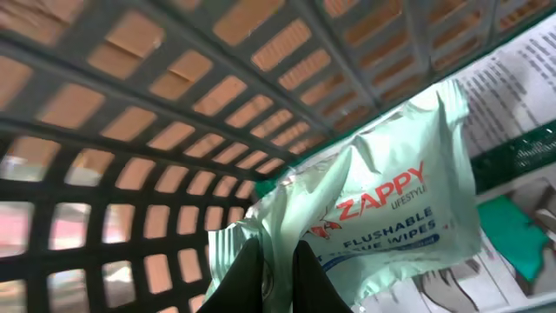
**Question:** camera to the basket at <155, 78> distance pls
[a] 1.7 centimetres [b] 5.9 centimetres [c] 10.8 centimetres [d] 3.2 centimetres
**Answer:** [c]

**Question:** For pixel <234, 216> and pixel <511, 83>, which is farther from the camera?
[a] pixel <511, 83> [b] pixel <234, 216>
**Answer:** [b]

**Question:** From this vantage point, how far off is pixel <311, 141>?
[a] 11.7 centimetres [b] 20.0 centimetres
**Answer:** [b]

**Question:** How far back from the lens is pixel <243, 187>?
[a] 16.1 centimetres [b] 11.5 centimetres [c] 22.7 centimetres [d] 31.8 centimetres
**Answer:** [c]

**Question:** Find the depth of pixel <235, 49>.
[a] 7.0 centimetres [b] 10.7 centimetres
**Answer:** [b]

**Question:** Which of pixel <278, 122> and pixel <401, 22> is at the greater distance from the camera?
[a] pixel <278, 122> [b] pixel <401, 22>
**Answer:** [a]

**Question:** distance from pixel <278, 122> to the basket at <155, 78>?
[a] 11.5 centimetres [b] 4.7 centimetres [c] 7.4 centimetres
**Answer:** [c]

